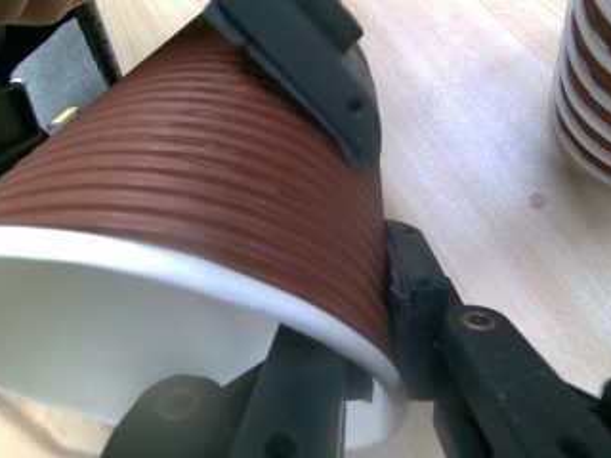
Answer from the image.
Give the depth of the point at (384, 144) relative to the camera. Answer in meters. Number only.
0.192
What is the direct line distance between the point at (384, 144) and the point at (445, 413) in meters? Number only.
0.139
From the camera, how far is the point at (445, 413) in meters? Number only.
0.075
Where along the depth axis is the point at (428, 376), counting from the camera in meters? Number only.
0.079
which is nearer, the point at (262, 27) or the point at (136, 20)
point at (262, 27)
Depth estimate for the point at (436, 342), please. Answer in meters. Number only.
0.078
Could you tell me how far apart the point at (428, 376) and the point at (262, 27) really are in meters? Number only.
0.076
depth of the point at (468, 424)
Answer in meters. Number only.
0.070
